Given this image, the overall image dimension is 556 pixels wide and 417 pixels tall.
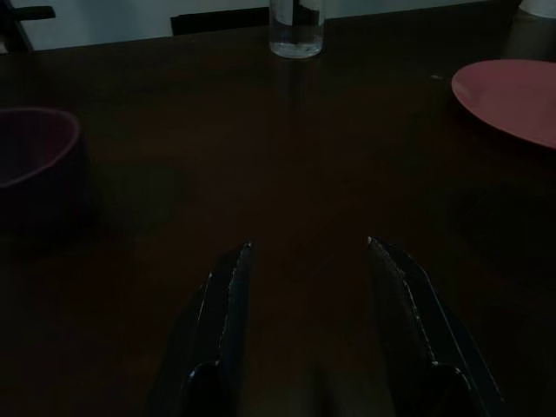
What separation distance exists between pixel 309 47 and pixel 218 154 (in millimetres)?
236

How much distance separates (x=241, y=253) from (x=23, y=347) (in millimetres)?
161

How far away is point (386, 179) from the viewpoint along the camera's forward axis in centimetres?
27.5

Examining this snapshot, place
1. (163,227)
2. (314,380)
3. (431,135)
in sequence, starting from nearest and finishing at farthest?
1. (314,380)
2. (163,227)
3. (431,135)

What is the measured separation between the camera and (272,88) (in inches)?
15.63

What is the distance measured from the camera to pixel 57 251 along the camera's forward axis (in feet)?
0.746

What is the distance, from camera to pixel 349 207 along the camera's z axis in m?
0.254

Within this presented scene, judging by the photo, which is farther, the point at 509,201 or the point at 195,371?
the point at 509,201

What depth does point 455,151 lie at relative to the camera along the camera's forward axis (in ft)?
0.992

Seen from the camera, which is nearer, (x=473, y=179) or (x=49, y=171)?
(x=49, y=171)

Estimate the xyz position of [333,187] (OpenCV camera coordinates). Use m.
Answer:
(0.040, -0.016, 0.269)

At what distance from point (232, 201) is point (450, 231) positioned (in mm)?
153

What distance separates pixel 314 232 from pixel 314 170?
6.7 centimetres

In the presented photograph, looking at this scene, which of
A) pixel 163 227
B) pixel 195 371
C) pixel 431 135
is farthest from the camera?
pixel 431 135

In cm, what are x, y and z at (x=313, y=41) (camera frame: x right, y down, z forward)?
(4.1, -21.3, 45.1)

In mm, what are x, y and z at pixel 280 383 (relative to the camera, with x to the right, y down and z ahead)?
(0, 83, 169)

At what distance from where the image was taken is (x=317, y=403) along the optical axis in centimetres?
16.3

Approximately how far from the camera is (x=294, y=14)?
43.5cm

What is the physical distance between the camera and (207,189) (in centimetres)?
27.2

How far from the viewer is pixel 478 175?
27.9 cm

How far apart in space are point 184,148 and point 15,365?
195 mm

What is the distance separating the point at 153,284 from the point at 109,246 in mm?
47

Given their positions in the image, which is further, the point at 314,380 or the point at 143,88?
the point at 143,88
